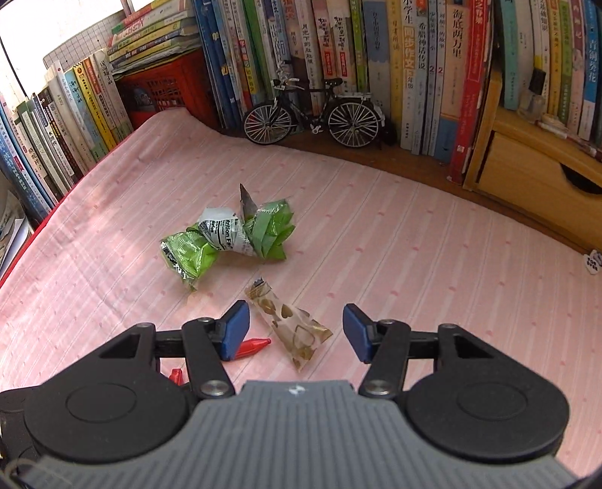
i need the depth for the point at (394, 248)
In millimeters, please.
241 mm
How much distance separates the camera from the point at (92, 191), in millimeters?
332 mm
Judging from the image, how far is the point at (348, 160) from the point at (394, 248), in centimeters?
13.5 cm
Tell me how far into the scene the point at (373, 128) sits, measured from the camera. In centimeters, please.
31.5 cm
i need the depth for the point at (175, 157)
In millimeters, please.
385 mm
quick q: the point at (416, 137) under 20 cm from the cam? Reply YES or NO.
NO
